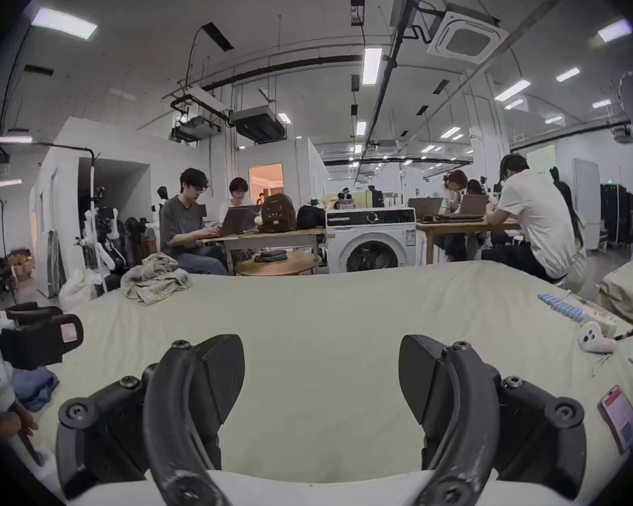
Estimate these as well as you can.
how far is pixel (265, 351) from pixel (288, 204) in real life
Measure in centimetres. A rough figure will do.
112 cm
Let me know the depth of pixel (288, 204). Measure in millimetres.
1399 mm
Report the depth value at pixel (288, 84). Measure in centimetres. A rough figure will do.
501 cm
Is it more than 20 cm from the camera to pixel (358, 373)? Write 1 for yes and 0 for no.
1
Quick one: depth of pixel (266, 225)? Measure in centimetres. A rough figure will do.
138 cm
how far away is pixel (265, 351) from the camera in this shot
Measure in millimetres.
426 mm
